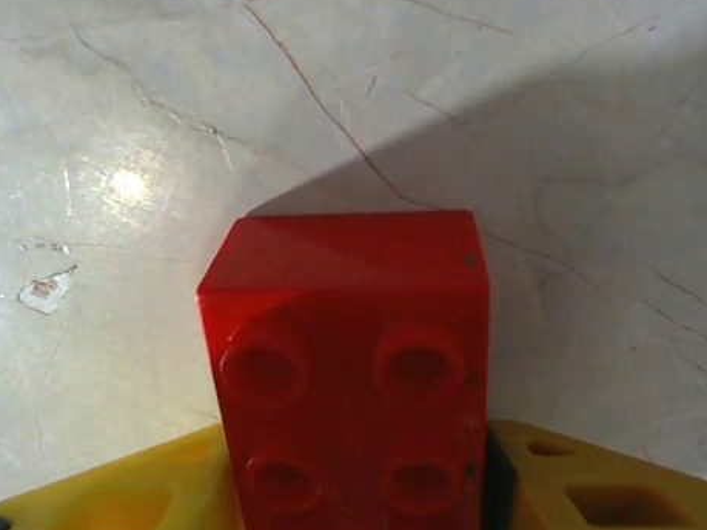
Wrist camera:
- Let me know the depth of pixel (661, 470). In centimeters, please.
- 7.3 cm
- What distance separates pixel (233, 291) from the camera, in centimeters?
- 6.7 cm
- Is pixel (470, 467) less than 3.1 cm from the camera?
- nope
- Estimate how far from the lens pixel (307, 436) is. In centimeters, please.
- 7.5 cm
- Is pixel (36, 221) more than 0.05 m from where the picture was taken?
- yep
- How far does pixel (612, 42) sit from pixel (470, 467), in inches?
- 2.1 in
